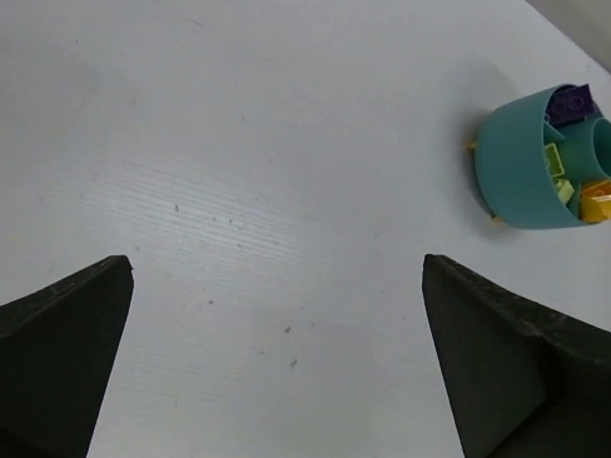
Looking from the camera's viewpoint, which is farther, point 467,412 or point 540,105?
point 540,105

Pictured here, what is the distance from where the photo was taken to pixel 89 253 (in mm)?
315

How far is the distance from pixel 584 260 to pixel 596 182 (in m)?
0.213

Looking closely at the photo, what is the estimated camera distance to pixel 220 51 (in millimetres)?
385

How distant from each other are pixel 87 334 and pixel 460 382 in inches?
3.62

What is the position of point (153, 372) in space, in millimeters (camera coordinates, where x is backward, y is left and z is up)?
(-331, 103, -97)

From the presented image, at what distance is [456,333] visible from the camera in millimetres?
123

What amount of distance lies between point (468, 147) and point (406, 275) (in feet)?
0.583

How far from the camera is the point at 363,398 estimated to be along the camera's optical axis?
1.413ft

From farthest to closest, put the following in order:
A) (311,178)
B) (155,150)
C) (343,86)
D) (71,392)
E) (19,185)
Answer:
(343,86), (311,178), (155,150), (19,185), (71,392)

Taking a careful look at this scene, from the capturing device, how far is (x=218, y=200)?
0.371 metres

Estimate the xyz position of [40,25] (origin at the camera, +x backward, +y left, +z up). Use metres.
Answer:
(-0.311, 0.174, 0.134)

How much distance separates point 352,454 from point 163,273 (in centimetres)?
22.5

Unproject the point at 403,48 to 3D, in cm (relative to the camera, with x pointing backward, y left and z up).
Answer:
(-50.8, -10.3, 18.9)

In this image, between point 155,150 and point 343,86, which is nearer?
point 155,150

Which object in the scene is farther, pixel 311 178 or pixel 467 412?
pixel 311 178

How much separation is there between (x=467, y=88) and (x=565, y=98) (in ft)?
0.340

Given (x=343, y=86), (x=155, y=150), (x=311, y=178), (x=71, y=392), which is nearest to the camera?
(x=71, y=392)

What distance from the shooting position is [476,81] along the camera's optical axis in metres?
0.573

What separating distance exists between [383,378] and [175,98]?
298 mm

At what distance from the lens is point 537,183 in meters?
0.475

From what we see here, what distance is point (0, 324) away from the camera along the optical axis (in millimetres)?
90

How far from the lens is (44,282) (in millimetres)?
299
